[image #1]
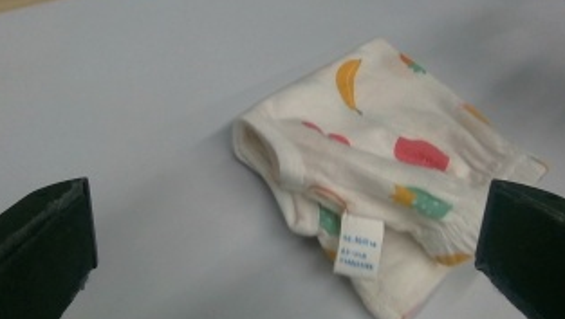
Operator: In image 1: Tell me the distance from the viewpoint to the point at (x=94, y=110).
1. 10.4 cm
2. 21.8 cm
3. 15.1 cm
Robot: 2
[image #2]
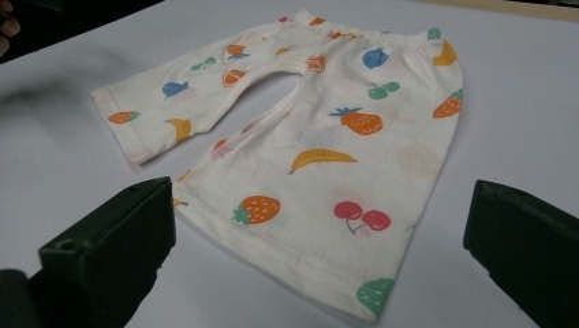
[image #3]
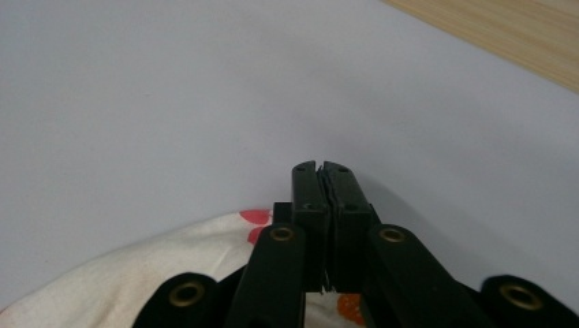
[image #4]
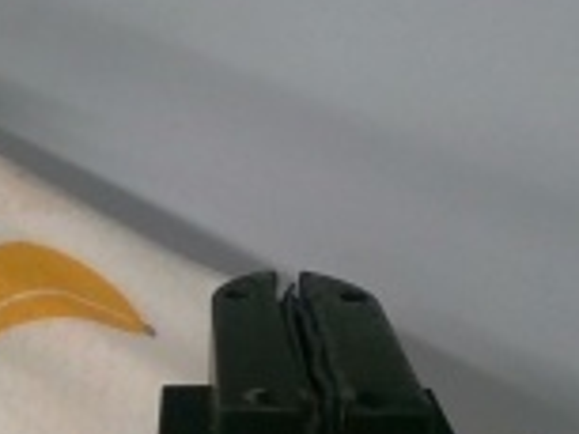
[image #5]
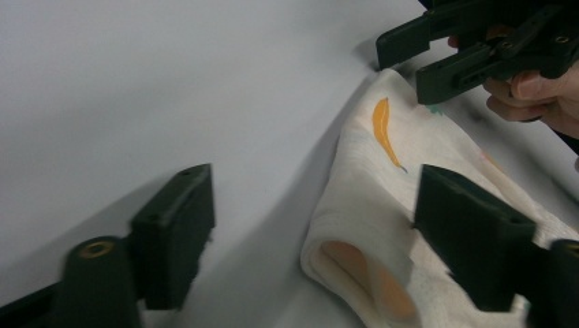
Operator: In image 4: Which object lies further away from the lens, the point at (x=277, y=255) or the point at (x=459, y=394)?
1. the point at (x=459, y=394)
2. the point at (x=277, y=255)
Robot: 2
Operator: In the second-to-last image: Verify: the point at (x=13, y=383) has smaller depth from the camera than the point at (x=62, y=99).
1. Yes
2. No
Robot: 1
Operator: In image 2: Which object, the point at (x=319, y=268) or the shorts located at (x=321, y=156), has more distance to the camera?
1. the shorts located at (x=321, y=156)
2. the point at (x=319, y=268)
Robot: 1
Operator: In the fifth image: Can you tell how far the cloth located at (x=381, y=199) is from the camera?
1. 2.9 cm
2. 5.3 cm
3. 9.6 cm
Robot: 3
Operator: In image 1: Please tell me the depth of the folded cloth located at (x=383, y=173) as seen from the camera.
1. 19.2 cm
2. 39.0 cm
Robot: 1
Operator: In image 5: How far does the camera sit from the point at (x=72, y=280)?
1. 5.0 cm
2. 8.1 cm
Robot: 1
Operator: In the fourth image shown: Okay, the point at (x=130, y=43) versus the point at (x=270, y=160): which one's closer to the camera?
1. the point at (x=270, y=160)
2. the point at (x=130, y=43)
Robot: 1
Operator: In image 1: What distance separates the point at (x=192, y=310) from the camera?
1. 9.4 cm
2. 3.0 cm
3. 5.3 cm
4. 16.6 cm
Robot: 4
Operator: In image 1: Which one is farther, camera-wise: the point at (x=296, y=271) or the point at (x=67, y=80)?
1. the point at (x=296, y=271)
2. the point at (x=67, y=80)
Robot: 2
